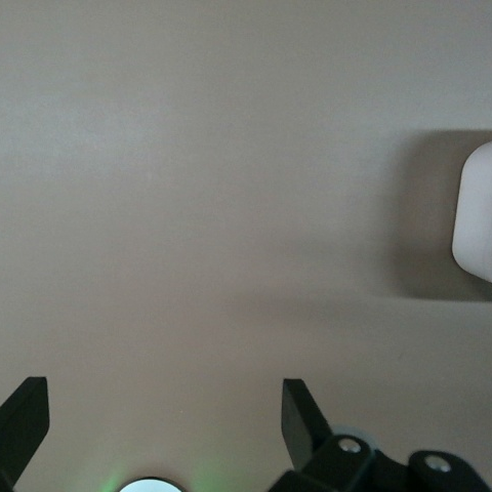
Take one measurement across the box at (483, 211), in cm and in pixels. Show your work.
Real span ≈ 18.1 cm
Edge pixels: (483, 145), (483, 279)
Apparent span = 279 - 145 = 134 px
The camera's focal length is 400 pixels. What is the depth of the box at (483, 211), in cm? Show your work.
Depth = focal length * real span / apparent span = 400 * 18.1 / 134 = 54.0 cm
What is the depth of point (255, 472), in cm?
68.3
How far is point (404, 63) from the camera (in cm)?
56.0
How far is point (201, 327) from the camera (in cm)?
64.2
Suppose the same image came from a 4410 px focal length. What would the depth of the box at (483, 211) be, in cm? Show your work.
Depth = focal length * real span / apparent span = 4410 * 18.1 / 134 = 595.7 cm
